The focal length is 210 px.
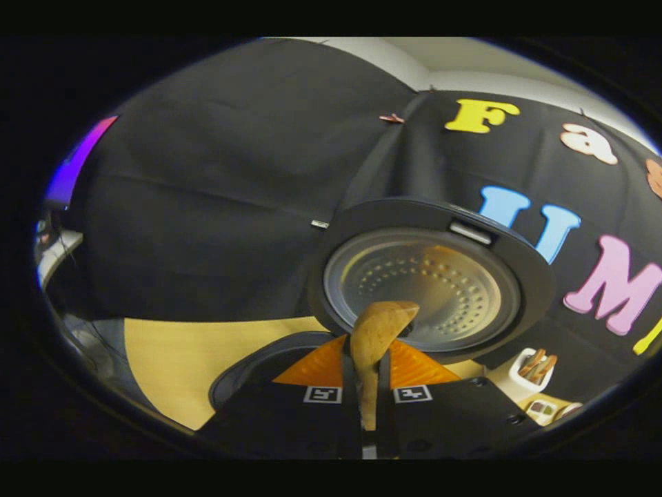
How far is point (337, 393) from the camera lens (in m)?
0.065

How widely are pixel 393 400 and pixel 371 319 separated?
59 millimetres

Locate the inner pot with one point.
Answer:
(266, 362)

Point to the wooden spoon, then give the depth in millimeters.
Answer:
(376, 331), 109 millimeters

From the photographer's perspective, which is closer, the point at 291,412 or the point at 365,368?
the point at 291,412

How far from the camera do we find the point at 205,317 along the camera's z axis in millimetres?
421

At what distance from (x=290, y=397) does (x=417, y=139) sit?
829 millimetres

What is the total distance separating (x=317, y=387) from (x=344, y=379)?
0.055ft

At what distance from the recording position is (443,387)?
0.057m

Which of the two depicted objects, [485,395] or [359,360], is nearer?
[485,395]

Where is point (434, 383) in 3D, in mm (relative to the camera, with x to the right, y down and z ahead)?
(45, 70, 66)

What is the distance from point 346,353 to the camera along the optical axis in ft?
0.360

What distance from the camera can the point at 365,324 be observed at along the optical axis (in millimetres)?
111

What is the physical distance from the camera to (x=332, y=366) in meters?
0.094

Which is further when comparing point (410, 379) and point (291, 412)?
point (410, 379)

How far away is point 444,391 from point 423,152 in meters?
0.766

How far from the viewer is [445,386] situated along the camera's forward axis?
58 mm

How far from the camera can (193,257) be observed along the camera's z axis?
1.339ft

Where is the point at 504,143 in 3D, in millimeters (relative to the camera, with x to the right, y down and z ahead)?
(541, -430, 396)
